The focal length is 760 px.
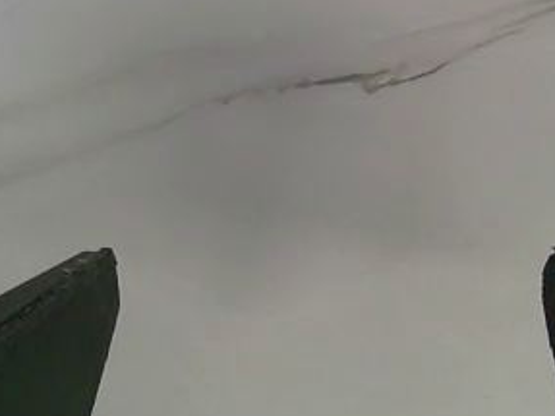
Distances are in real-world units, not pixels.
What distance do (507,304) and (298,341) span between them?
0.234 ft

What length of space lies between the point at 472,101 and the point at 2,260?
0.165 meters

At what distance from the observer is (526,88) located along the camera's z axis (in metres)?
0.263

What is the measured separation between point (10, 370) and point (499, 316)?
7.15 inches

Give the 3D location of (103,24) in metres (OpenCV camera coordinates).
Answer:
(-0.059, -0.063, 0.260)

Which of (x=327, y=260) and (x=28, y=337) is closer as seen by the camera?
(x=28, y=337)

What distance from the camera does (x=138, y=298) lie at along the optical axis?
0.247 metres

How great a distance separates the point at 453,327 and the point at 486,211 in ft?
0.135

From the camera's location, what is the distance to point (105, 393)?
0.243m

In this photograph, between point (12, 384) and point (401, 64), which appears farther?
point (401, 64)

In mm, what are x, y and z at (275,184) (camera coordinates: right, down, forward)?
(0, -8, 254)

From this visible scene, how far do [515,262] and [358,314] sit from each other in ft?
0.186

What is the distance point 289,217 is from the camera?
253 millimetres

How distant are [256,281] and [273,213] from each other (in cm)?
2.3

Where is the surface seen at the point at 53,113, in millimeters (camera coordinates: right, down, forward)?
(-74, -32, 254)

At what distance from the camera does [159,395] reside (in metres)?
0.243

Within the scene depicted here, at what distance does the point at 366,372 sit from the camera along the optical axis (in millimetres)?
247

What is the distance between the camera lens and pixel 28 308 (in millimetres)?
115

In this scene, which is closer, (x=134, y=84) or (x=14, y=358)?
(x=14, y=358)

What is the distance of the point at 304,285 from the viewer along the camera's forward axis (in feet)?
0.820

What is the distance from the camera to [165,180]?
0.829 feet
